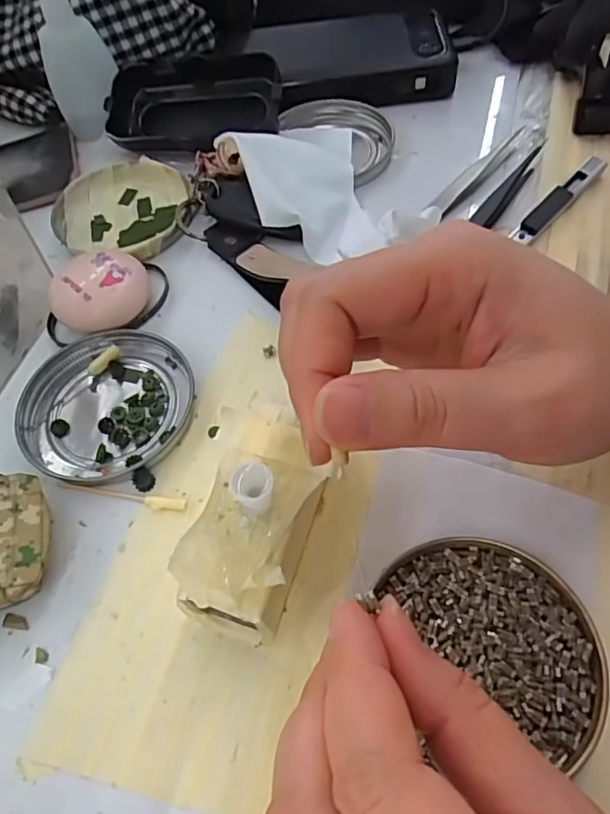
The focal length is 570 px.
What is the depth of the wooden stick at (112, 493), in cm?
23.9
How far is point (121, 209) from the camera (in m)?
0.327
